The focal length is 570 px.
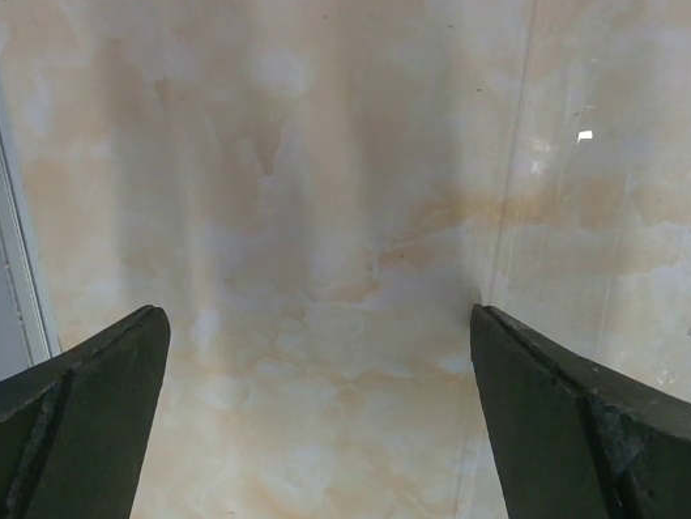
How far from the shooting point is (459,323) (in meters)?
0.155

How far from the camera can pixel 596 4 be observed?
12.7cm

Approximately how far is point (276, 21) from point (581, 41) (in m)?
0.073

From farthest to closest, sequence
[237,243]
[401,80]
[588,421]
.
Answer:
1. [237,243]
2. [401,80]
3. [588,421]

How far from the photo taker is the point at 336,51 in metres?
0.141

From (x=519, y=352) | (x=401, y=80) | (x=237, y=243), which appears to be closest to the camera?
(x=519, y=352)

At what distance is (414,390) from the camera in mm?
164

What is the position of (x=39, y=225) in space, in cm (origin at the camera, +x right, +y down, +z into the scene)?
(-9.8, -1.1, 17.5)

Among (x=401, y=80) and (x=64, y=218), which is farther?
(x=64, y=218)

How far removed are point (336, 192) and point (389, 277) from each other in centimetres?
2.7

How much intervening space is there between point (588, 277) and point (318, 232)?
0.071 metres

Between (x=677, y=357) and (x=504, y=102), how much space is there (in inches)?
3.05

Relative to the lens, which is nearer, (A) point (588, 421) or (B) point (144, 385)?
(A) point (588, 421)

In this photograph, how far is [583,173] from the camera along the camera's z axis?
13.8 centimetres

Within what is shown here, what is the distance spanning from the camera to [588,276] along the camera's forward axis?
0.474 ft

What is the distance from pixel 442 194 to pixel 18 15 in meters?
0.131

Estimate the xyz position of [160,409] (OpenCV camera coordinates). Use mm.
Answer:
(-62, 50, 186)

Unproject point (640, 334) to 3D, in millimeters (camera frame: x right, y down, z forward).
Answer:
(74, 19, 146)

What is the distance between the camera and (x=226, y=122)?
0.500 feet

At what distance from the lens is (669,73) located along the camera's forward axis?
128 millimetres

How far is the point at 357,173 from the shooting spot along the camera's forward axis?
149 millimetres

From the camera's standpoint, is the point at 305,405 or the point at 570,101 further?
the point at 305,405

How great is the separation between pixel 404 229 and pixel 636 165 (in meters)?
0.057
